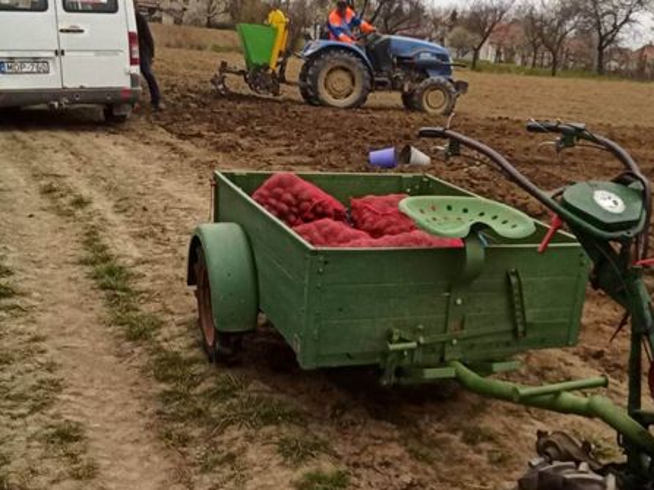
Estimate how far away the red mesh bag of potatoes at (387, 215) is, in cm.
471.1
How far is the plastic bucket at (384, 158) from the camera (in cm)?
446.9
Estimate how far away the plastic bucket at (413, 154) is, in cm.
361.4
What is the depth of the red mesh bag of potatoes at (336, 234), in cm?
429.3
